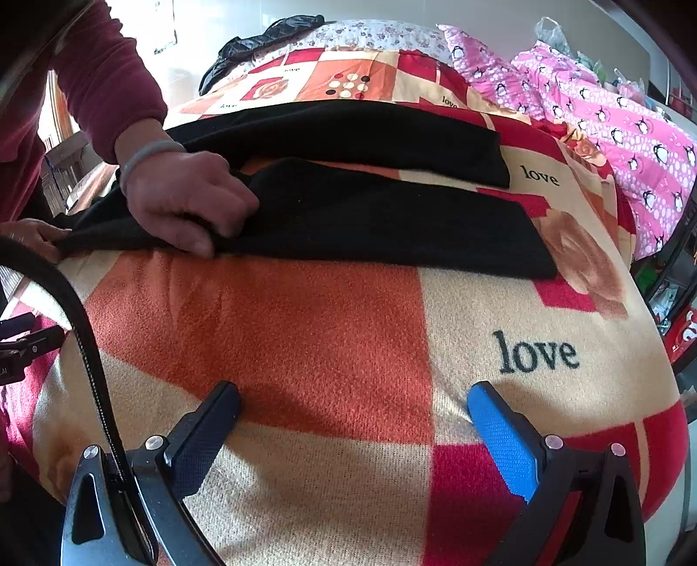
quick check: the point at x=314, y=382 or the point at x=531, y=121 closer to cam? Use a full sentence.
Between the point at x=314, y=382 and the point at x=531, y=121, the one closer to the camera is the point at x=314, y=382.
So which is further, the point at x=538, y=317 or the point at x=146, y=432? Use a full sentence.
Of the pair the point at x=538, y=317 and the point at x=146, y=432, the one farther out is the point at x=538, y=317.
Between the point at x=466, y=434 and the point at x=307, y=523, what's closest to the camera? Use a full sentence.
Between the point at x=307, y=523 and the point at x=466, y=434, the nearer to the camera turns out to be the point at x=307, y=523.
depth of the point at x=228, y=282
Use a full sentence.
The picture puts the point at x=228, y=282 at a depth of 144mm.
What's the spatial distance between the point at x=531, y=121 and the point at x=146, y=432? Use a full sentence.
Between the point at x=531, y=121 and the point at x=146, y=432, the distance is 1170mm.
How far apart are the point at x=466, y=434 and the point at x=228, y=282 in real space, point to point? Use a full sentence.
As the crow flies, the point at x=466, y=434 to the point at x=228, y=282 is 147mm.
